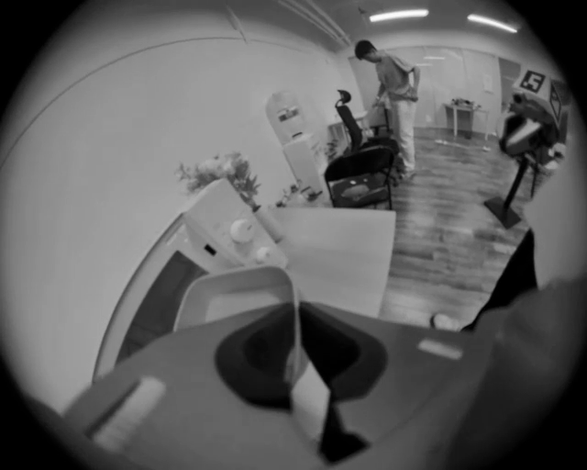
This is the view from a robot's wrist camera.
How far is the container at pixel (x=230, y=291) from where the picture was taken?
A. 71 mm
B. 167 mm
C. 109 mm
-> B. 167 mm
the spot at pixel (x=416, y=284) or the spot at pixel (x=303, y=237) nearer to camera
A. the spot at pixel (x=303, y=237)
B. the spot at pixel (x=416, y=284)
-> A. the spot at pixel (x=303, y=237)
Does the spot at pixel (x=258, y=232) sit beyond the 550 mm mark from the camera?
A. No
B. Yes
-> A. No
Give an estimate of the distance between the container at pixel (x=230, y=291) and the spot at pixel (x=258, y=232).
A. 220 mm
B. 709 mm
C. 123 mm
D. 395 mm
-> C. 123 mm
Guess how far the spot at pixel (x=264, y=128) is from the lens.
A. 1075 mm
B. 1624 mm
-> A. 1075 mm
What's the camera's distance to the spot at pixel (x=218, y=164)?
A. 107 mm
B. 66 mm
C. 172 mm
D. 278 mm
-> D. 278 mm
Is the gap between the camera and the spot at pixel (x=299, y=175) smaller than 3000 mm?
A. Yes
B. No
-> A. Yes
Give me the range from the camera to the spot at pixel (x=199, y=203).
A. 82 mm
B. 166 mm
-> B. 166 mm
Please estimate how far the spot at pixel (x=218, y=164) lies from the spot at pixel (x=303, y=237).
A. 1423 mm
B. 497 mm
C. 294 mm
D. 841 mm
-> C. 294 mm
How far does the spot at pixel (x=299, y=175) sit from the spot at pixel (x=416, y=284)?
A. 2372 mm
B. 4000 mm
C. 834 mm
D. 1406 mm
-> D. 1406 mm
